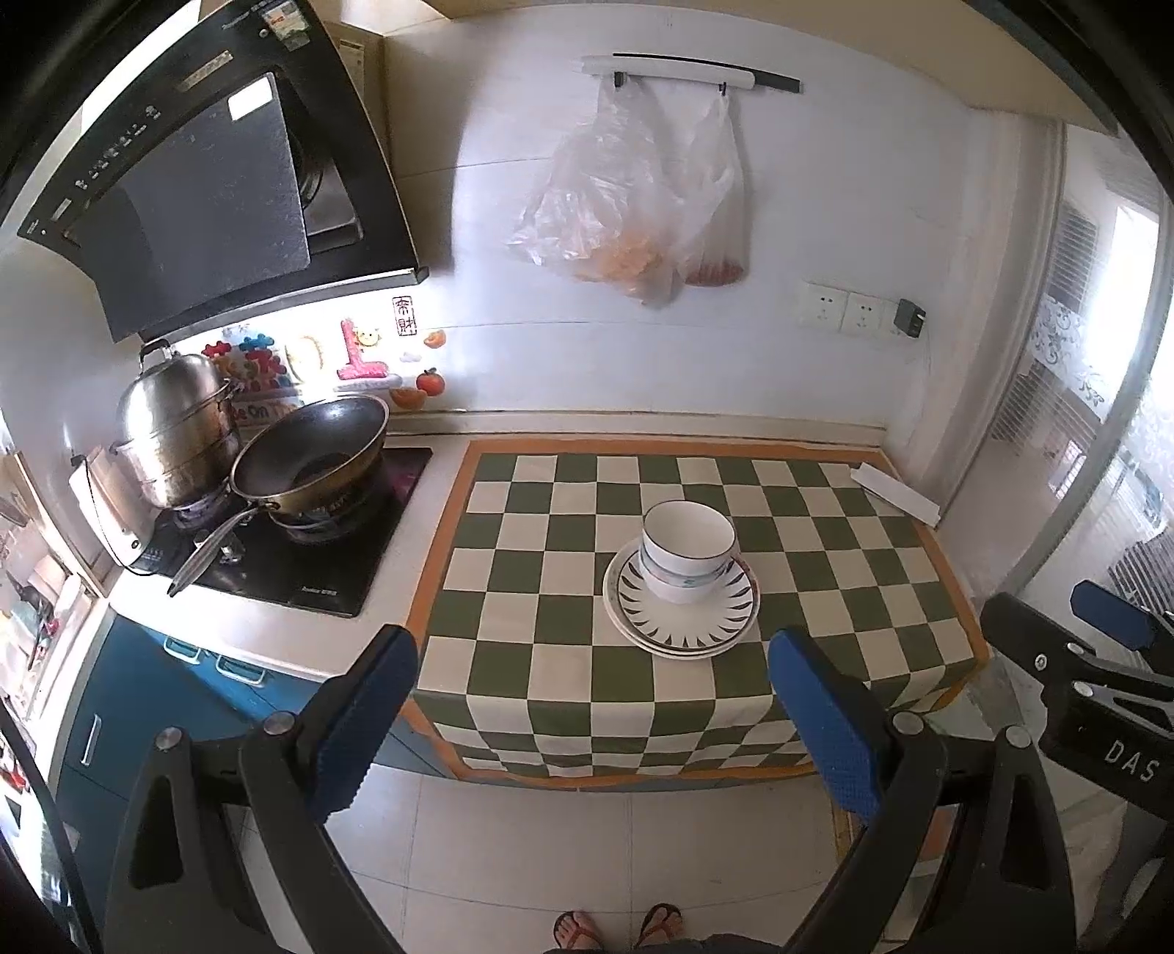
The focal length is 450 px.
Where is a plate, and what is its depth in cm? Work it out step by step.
Location: (695, 630)
Endpoints: (603, 590), (756, 616)
Apparent span = √((756 - 603)² + (616 - 590)²) = 155 px
Physical span ≈ 19.8 cm
Depth = focal length × physical span / apparent span = 450 × 19.8 / 155 = 57.5 cm
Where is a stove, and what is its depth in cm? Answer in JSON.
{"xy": [315, 561], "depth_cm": 63.5}
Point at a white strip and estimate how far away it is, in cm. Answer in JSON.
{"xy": [866, 475], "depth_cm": 77.6}
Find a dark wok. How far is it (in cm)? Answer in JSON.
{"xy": [320, 448], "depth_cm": 74.4}
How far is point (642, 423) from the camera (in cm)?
88.6
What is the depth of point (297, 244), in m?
0.436
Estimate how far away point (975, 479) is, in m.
0.663
